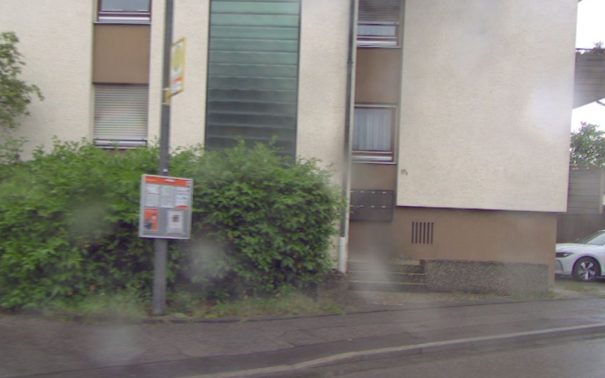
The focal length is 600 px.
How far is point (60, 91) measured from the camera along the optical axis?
12.8m

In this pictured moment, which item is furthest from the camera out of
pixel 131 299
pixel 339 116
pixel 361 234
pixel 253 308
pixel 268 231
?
pixel 361 234

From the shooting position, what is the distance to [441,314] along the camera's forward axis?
9.91 meters

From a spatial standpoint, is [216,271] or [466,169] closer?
[216,271]

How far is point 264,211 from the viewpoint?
9727 mm

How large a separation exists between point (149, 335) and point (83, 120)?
7.15 meters

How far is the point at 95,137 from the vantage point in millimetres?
13019

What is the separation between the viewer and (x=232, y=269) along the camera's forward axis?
9.52 m

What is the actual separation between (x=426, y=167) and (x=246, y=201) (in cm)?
669

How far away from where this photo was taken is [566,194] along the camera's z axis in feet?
51.0

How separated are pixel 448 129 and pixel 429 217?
2.05 meters

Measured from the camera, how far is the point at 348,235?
48.8 ft

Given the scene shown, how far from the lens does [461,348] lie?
26.7ft

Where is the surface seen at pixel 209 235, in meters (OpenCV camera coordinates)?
(-1.50, 0.72, 9.51)

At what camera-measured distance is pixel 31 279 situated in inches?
318

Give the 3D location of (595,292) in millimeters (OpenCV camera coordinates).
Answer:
(6340, 2237, 14244)

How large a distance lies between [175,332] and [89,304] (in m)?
1.55

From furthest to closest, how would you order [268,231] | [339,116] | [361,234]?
[361,234]
[339,116]
[268,231]

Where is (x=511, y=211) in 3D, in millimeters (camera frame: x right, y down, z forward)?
(4902, 542, 15264)

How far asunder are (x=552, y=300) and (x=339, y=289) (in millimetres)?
4712

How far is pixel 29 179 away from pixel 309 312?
4.95 meters

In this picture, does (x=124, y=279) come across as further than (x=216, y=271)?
No

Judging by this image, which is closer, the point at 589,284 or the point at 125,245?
the point at 125,245
